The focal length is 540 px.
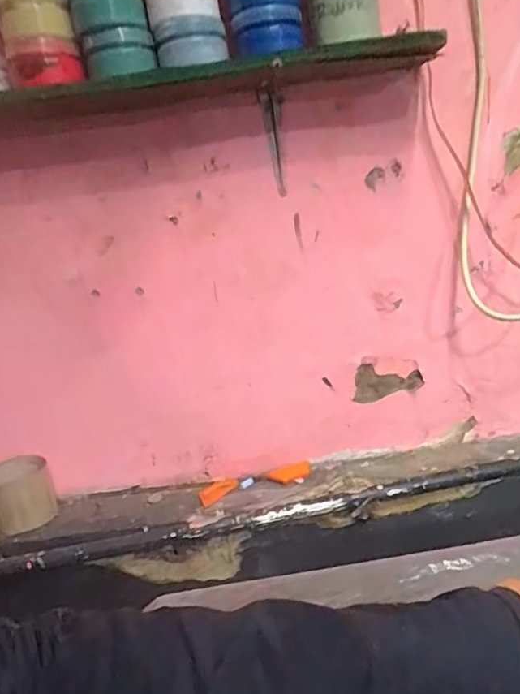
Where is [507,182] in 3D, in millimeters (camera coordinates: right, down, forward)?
(369, -245, 798)

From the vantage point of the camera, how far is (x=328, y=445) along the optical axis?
35.96 inches

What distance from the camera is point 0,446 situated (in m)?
0.908

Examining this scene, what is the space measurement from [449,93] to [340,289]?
313 millimetres

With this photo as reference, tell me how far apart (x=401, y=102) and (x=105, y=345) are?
0.573 meters

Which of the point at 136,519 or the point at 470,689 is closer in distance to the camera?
the point at 470,689

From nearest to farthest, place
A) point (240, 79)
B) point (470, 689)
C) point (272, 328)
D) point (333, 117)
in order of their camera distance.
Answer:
point (470, 689)
point (240, 79)
point (333, 117)
point (272, 328)

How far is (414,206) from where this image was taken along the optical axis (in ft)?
2.646

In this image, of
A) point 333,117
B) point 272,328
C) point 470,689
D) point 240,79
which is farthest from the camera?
point 272,328

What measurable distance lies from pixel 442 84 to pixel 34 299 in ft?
2.208

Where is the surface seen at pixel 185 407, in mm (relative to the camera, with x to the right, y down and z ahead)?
(-122, 99, 896)

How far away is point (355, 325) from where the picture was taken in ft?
2.829

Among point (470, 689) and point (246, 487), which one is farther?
point (246, 487)

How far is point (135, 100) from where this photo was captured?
28.02 inches

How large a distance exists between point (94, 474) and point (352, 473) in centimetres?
43.2

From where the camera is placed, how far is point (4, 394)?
34.66 inches

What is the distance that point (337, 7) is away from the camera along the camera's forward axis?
0.658 meters

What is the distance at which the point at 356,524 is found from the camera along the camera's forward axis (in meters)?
0.832

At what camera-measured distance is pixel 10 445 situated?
0.907 meters

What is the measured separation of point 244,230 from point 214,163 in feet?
0.340

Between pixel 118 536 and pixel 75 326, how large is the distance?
326 millimetres

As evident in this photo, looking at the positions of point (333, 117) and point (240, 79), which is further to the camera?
point (333, 117)

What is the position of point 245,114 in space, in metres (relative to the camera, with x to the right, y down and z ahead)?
(-0.020, -0.331, 0.783)
